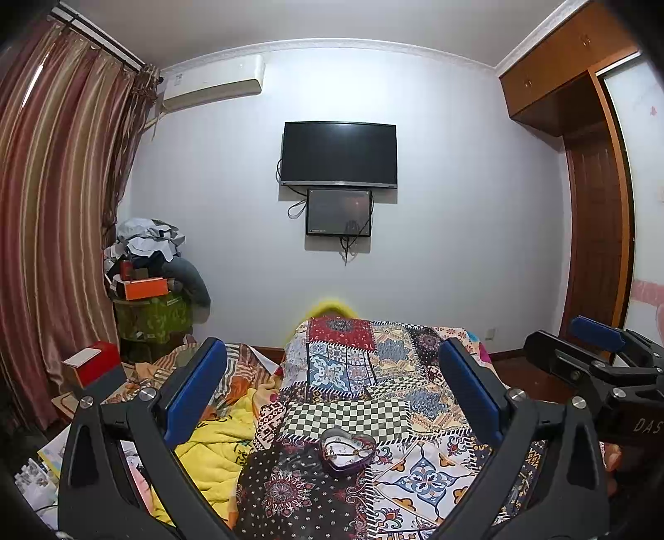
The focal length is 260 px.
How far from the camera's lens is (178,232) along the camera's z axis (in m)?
1.438

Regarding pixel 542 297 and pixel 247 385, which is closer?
pixel 247 385

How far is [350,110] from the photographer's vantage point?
4.906ft

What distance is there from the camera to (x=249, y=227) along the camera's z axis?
159.4 cm

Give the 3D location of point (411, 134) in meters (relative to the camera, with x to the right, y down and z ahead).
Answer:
(0.531, -0.903, 1.513)

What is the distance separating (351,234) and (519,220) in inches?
53.28

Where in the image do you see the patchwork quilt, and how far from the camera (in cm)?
(374,374), 73.8 cm

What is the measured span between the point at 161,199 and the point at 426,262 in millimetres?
1983

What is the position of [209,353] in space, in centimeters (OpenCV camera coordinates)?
(-5.2, 3.6, 9.5)

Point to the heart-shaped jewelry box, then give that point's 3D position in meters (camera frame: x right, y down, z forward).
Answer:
(347, 451), at (0.024, 0.315, 0.355)

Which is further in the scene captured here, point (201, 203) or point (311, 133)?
point (201, 203)

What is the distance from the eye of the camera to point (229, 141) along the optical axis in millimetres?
1524

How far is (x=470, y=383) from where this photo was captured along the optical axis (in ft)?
0.259

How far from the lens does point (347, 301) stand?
166.0 centimetres

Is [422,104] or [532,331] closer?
[422,104]

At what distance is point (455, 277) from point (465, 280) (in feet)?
0.286

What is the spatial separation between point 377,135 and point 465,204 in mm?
760

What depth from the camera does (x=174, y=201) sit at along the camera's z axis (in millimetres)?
1565

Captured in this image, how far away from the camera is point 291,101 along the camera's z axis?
1.488 metres

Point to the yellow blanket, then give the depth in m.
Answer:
(220, 449), 0.385 m
